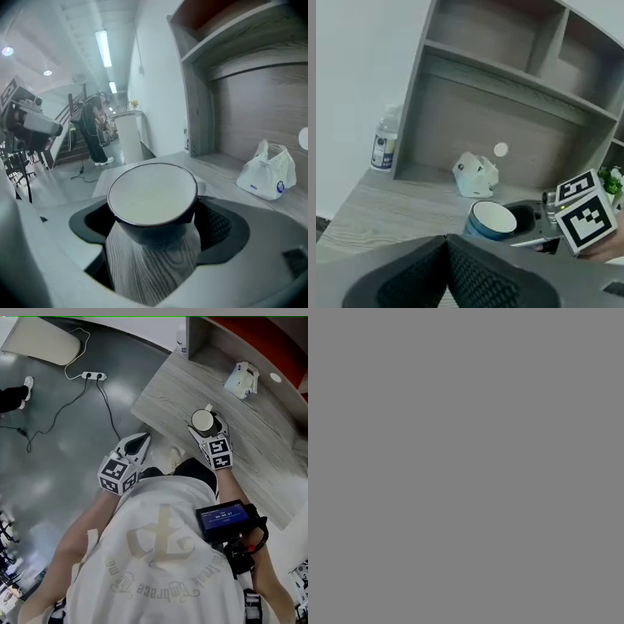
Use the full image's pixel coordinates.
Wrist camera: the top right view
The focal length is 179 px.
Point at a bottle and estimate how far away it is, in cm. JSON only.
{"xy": [385, 144], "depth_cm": 43.4}
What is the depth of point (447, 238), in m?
0.101
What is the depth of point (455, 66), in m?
0.495
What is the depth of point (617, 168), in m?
0.585
